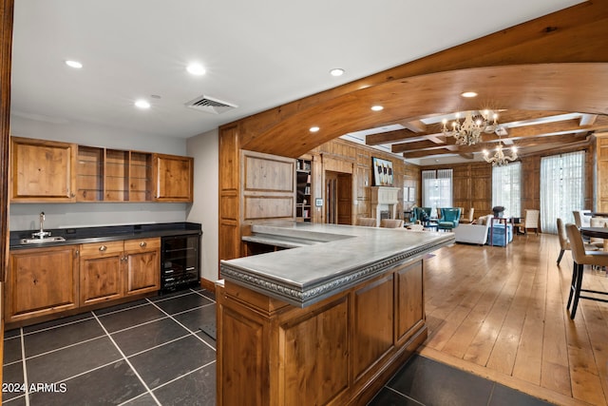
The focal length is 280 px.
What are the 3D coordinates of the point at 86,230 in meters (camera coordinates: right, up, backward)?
(-3.03, -0.38, -3.91)

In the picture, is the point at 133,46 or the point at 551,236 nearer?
the point at 133,46

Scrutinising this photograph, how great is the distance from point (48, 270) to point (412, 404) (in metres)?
3.84

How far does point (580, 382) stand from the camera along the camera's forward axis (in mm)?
2014

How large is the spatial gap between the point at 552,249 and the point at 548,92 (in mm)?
6517

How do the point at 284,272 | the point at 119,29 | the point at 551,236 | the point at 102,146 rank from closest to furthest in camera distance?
the point at 284,272
the point at 119,29
the point at 102,146
the point at 551,236

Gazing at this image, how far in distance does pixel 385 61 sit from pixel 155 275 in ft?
12.7

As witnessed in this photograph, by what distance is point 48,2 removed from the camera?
1567 mm

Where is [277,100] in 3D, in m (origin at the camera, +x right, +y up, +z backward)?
(-0.29, 1.14, -3.12)

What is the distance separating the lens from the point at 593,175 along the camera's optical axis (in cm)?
725

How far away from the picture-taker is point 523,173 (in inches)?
399

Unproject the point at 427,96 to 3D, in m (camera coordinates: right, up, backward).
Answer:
(1.17, 1.01, -2.65)

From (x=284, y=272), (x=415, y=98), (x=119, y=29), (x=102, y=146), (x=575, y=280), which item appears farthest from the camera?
(x=102, y=146)

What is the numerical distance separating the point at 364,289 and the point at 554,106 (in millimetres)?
2584

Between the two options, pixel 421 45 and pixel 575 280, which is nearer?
pixel 421 45

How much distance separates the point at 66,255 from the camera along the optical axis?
3232 millimetres

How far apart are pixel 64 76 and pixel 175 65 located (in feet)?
3.52

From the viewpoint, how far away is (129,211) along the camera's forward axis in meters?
4.33

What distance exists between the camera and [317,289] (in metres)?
1.24

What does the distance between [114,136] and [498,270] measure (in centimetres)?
672

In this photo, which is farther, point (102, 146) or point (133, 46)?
point (102, 146)

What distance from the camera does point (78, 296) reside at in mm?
3318

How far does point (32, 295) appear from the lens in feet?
10.0
